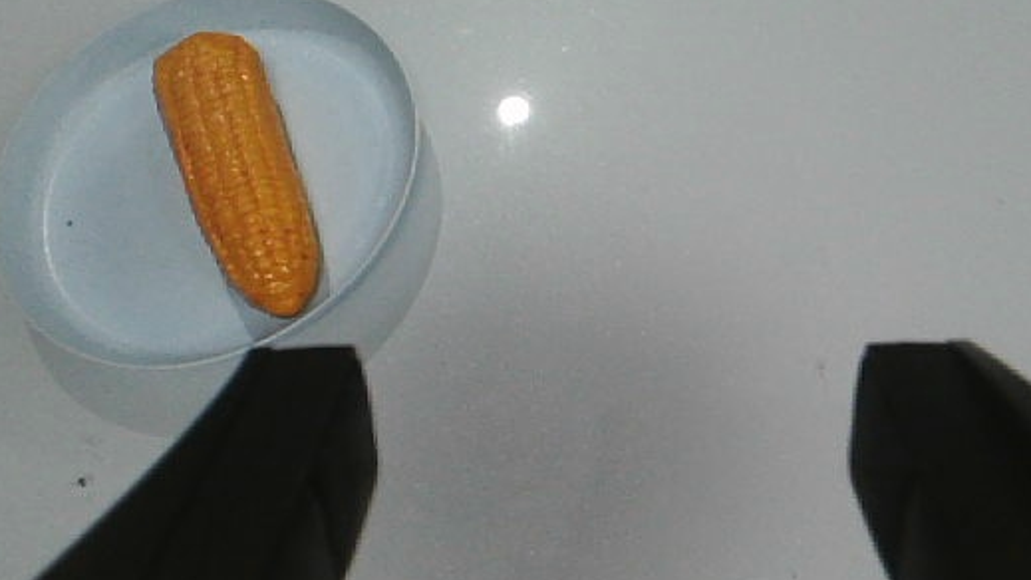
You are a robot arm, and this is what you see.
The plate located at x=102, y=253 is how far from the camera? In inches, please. 16.7 inches
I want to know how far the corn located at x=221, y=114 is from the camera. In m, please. 0.406 metres
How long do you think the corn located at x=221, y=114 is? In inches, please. 5.1 inches
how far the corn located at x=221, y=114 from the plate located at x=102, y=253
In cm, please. 8.4 centimetres
